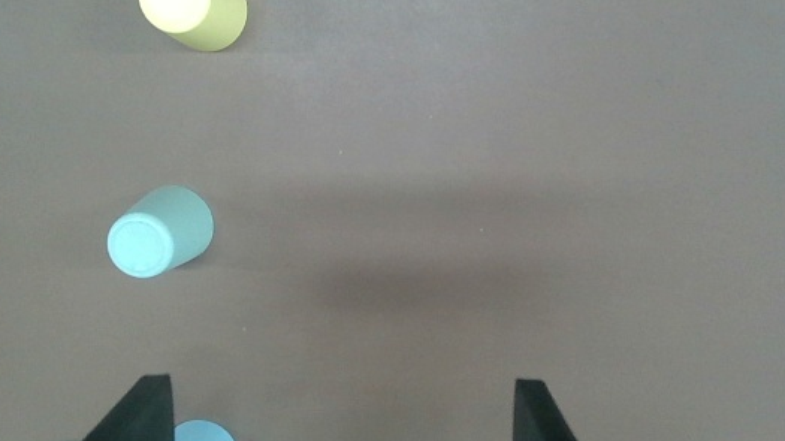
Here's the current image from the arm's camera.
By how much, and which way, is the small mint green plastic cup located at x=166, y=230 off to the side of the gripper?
I'd say 17.0 cm left.
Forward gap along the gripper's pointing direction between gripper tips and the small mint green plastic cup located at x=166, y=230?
31.6 cm more.
